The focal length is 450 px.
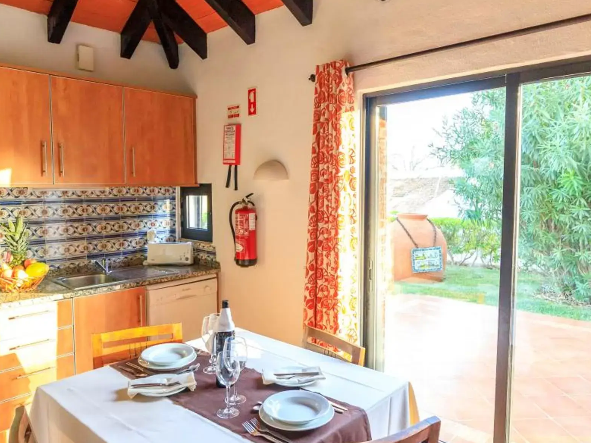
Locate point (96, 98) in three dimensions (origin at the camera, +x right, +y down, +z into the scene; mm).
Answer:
(-1469, -906, 3170)

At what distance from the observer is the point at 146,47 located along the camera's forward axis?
148 inches

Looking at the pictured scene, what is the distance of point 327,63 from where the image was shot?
273cm

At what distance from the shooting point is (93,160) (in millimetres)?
3185

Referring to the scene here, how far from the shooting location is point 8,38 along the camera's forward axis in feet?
9.94

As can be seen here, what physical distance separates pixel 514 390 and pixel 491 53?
1.68 meters

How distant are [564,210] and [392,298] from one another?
1087 mm

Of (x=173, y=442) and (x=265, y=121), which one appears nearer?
(x=173, y=442)

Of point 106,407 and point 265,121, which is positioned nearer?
point 106,407

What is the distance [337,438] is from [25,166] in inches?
102

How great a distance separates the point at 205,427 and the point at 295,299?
173cm

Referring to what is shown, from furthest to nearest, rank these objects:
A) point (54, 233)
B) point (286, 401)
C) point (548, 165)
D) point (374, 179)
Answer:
point (54, 233)
point (374, 179)
point (548, 165)
point (286, 401)

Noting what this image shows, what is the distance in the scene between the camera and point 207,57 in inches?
145

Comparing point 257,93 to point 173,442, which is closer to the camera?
point 173,442

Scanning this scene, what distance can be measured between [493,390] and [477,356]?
20cm

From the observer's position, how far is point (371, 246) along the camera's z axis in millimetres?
2851

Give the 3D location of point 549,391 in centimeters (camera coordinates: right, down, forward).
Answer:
(130, 88, 243)

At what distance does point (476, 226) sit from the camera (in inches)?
97.2

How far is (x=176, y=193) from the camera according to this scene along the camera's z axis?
4.08 m

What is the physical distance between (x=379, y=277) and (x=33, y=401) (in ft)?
6.45

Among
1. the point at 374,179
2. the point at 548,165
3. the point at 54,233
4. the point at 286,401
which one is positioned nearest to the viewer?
the point at 286,401

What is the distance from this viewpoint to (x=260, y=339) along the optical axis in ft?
7.67

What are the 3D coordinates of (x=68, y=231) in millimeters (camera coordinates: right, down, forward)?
(-1790, 75, 3399)
